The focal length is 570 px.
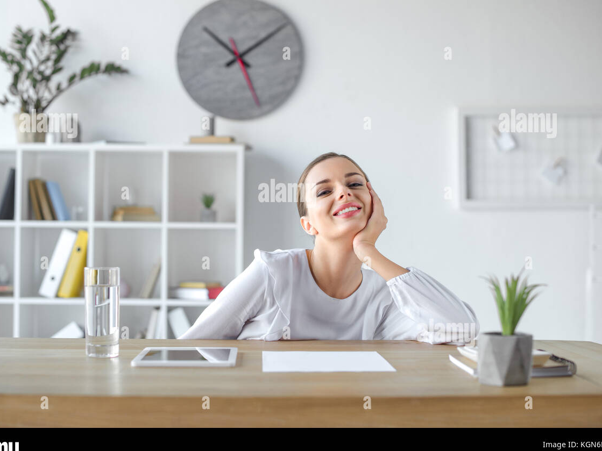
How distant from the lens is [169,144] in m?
2.97

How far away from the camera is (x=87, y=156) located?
3182 mm

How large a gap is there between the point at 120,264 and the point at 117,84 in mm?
1038

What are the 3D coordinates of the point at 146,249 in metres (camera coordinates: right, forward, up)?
(-0.88, 3.19, -0.13)

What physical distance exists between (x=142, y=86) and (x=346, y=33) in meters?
1.21

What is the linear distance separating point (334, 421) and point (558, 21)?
10.6 ft

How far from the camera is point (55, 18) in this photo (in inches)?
124

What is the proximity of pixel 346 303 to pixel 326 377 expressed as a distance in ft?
2.05

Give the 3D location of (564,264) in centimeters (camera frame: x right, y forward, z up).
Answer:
(151, 328, -22)

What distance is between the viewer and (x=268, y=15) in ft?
10.5

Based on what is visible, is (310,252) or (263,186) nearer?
(310,252)

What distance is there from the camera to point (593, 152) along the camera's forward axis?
3.30 m

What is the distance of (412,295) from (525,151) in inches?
88.6

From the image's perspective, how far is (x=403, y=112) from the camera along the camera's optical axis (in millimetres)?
3267

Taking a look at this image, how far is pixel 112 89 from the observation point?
3223 millimetres

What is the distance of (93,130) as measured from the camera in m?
3.21

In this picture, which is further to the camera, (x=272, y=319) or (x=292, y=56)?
(x=292, y=56)

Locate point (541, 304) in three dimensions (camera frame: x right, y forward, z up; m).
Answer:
(1.38, 3.28, -0.45)

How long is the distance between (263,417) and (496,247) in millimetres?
2715

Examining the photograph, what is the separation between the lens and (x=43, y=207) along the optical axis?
9.66 ft

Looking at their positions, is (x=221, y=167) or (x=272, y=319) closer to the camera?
(x=272, y=319)
